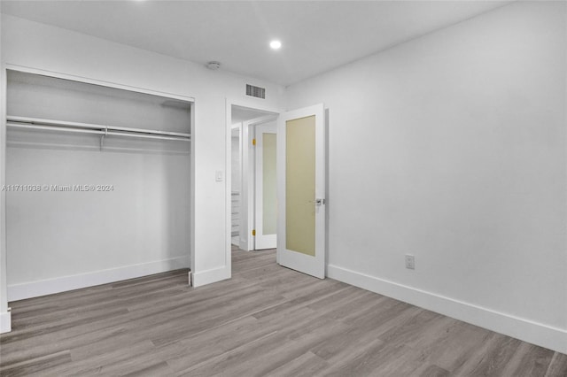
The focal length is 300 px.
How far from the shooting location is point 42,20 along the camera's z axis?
256cm

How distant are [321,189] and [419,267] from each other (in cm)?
140

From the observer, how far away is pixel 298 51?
3182 mm

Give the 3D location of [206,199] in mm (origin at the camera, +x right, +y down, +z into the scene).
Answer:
(-920, 133, 3570)

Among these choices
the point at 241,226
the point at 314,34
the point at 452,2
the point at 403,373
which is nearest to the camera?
the point at 403,373

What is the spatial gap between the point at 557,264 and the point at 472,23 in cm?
201

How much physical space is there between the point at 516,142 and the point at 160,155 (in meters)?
3.79

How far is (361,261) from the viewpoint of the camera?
3.40 metres

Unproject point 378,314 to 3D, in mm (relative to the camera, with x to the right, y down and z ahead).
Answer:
(868, 1151, 2711)

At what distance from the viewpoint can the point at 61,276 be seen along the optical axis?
320 centimetres

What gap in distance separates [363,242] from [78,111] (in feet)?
11.5

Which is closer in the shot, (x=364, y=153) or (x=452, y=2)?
(x=452, y=2)

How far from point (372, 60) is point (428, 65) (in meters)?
0.65

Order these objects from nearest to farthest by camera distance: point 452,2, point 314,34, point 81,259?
point 452,2 → point 314,34 → point 81,259

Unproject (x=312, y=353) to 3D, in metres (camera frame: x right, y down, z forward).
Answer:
(0.20, 1.16, 2.09)

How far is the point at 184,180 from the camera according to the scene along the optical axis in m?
4.14

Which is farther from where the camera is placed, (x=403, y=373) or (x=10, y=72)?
(x=10, y=72)

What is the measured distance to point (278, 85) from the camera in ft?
14.0

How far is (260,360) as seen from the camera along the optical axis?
2.01 meters

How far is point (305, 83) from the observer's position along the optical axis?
406 cm

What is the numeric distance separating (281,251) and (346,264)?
1.08 meters

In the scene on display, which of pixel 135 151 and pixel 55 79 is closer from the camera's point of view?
pixel 55 79

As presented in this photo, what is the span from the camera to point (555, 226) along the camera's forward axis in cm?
214
